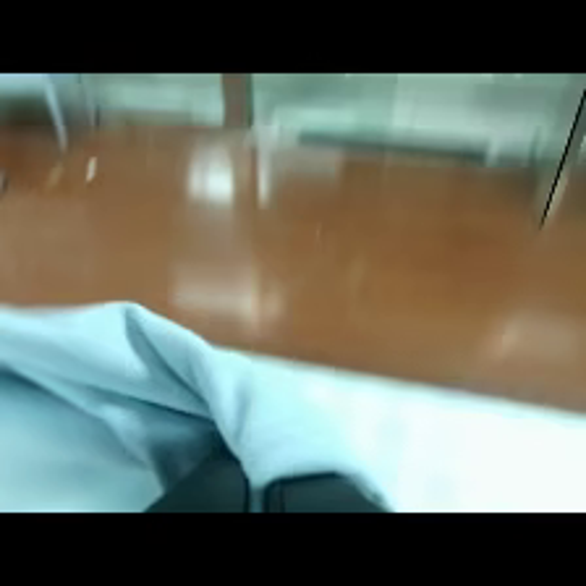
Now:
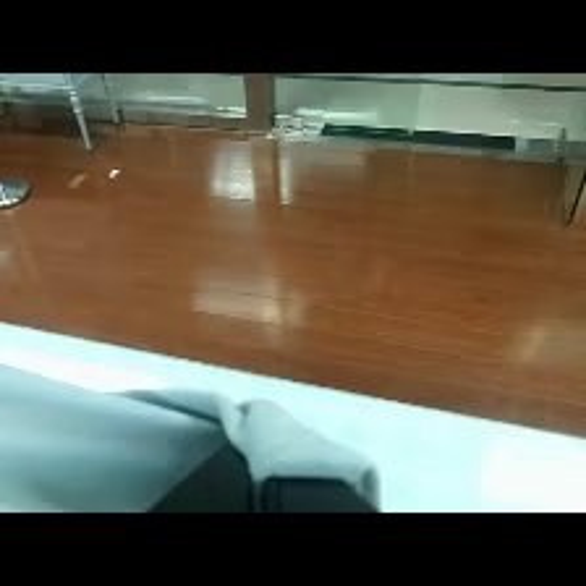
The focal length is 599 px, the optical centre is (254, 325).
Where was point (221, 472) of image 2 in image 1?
on the gripper
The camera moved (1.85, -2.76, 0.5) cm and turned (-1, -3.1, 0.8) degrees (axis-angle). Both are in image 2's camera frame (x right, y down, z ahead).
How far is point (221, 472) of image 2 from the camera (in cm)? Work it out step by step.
Match in image 1: it moves with the camera, so can't triangulate
Depth by eye: about 15.3 cm
